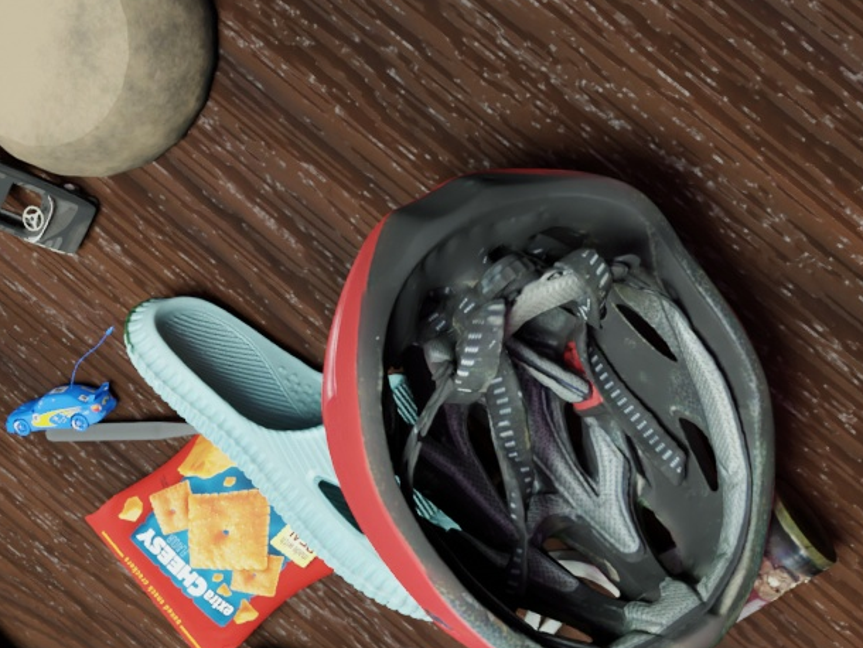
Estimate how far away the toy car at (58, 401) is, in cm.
82.8
